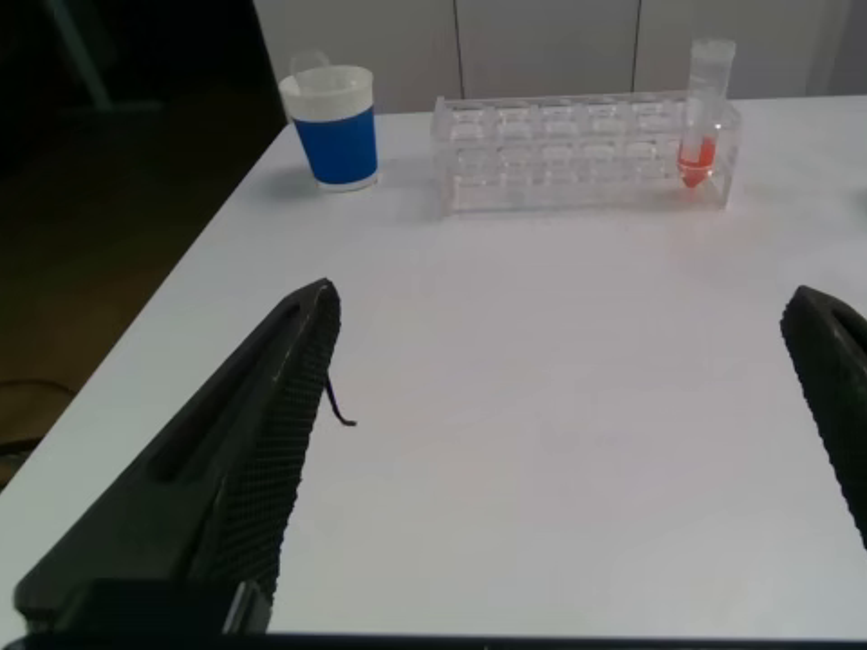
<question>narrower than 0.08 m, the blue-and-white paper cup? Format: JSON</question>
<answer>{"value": true}</answer>
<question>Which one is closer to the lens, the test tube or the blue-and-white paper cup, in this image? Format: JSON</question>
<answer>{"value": "test tube"}</answer>
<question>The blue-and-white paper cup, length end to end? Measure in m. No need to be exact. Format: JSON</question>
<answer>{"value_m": 0.11}</answer>
